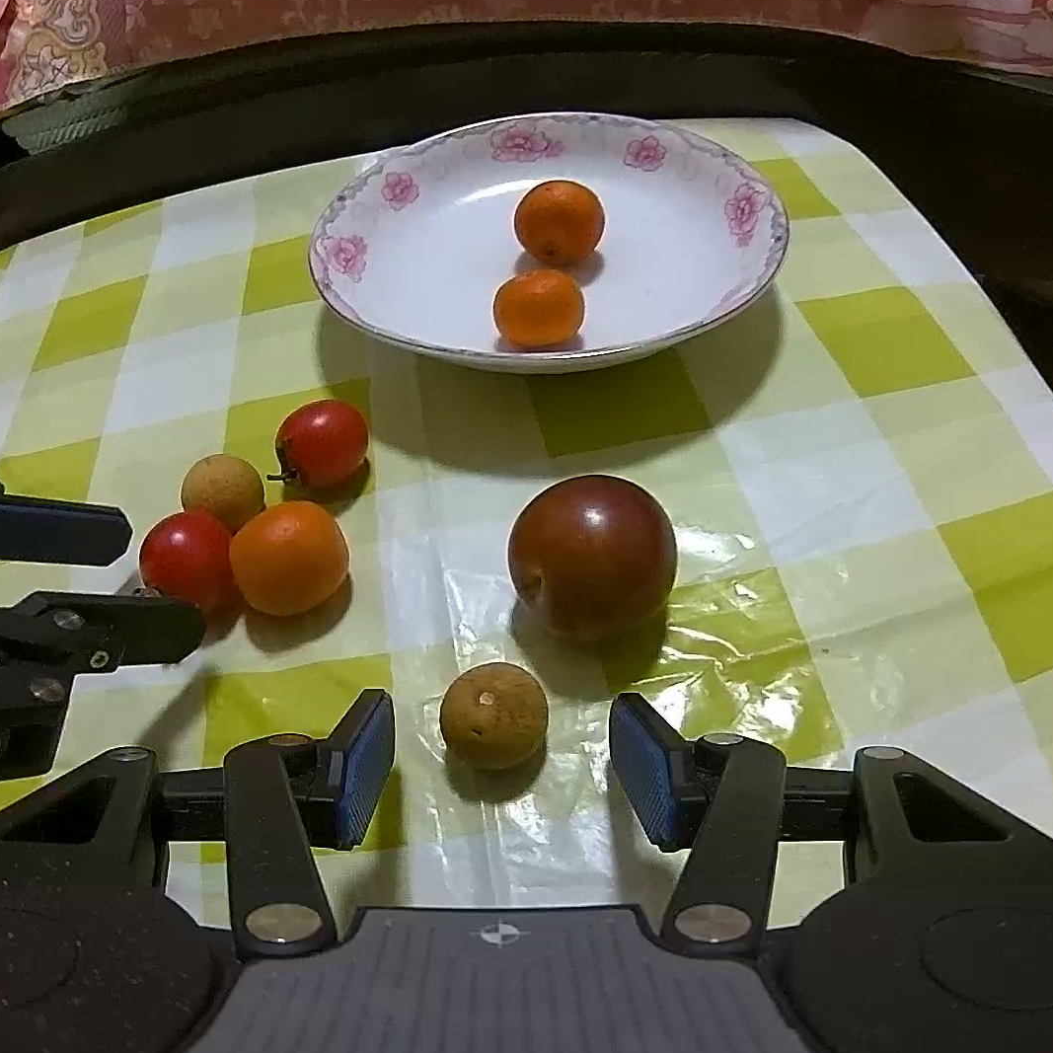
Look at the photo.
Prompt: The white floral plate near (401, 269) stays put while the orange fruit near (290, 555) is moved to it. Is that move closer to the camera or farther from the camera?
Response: farther

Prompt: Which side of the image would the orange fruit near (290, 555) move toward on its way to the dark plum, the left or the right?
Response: right

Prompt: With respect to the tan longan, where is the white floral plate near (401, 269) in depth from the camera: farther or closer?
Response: farther

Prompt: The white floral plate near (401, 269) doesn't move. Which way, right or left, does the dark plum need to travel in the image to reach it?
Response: left

